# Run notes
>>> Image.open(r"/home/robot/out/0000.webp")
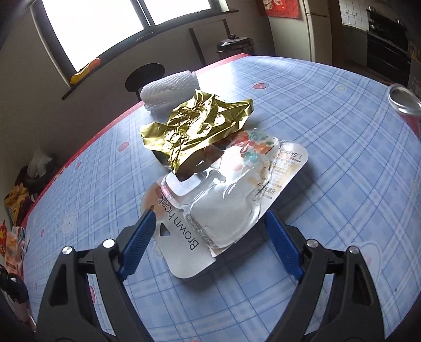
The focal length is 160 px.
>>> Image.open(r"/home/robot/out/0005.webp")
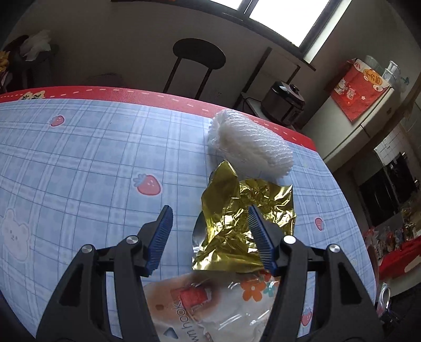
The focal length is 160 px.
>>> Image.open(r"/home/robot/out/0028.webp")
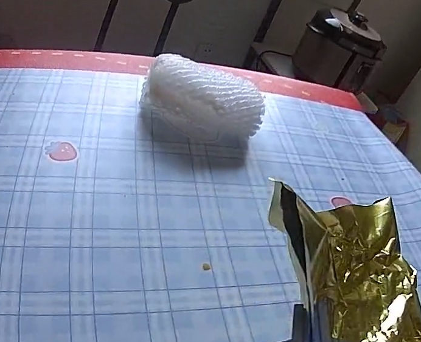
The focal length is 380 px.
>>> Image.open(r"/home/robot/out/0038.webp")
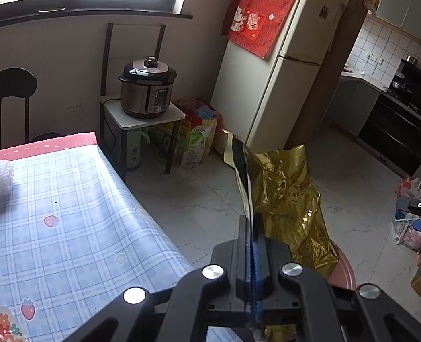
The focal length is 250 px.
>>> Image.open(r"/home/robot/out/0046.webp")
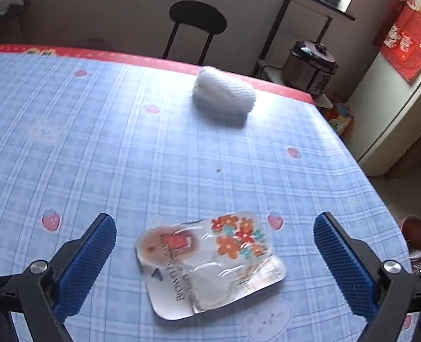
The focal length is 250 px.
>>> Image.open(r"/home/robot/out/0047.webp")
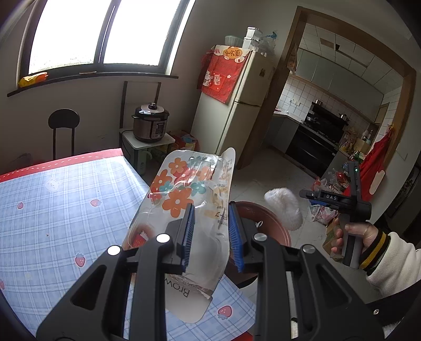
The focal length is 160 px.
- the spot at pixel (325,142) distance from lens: 240cm
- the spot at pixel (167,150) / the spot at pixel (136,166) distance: 31cm
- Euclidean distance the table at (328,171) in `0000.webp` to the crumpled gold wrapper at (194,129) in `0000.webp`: 16cm
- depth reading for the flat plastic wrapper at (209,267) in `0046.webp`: 28cm
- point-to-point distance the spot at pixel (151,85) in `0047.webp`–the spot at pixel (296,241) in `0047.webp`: 202cm
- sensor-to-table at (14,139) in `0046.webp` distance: 29cm
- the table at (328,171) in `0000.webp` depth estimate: 13cm
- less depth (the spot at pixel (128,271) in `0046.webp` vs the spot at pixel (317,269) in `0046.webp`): the spot at pixel (128,271) in `0046.webp`
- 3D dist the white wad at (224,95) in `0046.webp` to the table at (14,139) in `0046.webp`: 37cm
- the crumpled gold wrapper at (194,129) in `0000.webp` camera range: 20cm
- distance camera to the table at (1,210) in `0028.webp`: 25cm
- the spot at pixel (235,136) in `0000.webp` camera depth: 18cm
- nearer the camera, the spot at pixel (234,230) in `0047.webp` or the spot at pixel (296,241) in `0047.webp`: the spot at pixel (234,230) in `0047.webp`
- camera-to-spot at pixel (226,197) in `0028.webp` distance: 32cm
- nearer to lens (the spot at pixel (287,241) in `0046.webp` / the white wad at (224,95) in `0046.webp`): the spot at pixel (287,241) in `0046.webp`
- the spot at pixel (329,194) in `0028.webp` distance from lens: 35cm
